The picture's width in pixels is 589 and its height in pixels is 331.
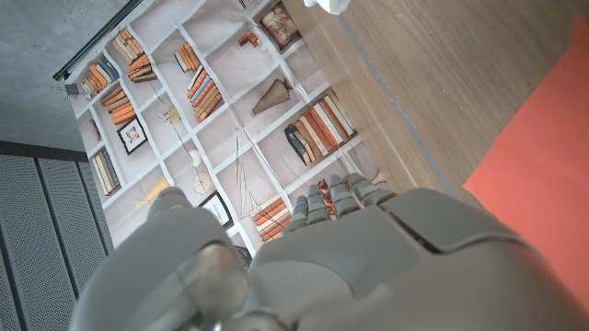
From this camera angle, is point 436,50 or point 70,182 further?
point 70,182

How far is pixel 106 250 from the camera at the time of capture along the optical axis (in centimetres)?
129.8

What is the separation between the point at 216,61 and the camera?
67.5cm

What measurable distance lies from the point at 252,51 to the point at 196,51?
20.7 cm

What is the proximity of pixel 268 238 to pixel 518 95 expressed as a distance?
1.736ft

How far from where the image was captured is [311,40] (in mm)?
536

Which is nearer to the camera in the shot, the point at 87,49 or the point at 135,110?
the point at 135,110

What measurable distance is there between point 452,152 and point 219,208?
0.56 m

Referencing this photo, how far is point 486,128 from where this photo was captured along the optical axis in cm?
17.3

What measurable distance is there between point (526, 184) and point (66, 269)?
1.73 m

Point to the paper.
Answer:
(543, 175)

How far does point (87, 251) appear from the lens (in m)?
1.21

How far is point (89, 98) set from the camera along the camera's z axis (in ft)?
2.63

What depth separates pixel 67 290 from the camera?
1065mm

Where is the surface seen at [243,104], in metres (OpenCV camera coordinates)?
(-0.145, -0.189, 0.635)

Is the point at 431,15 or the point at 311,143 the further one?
the point at 311,143

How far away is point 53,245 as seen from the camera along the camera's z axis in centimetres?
109.4

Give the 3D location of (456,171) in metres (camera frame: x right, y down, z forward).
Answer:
(0.194, 0.001, 0.239)
